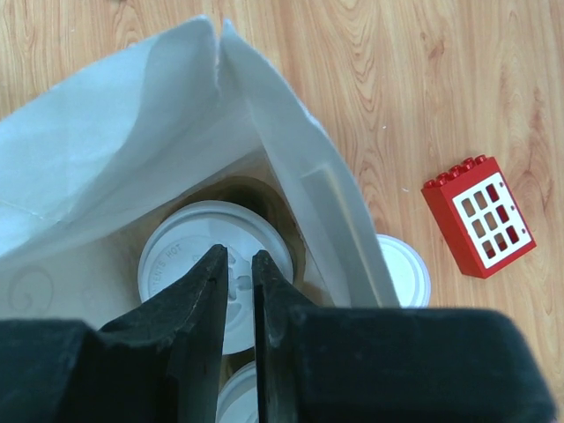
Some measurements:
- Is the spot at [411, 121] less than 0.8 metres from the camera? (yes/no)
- yes
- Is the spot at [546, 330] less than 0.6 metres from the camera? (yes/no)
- yes
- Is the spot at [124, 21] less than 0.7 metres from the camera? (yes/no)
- yes
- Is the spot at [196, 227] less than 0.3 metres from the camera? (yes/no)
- yes
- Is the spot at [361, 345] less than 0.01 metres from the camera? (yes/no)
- no
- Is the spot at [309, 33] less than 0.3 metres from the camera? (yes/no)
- no
